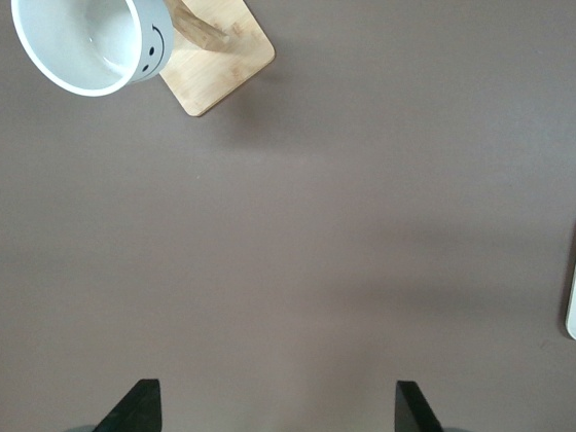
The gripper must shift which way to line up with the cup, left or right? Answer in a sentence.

For alignment with the cup, the direction of travel is left.

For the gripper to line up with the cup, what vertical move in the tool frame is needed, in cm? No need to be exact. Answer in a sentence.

To line the gripper up with the cup in its own frame, it must move 23 centimeters up.

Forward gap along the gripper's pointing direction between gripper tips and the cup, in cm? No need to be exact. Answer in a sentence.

The cup lies ahead of the gripper tips, along the gripper axis, by 22 centimeters.

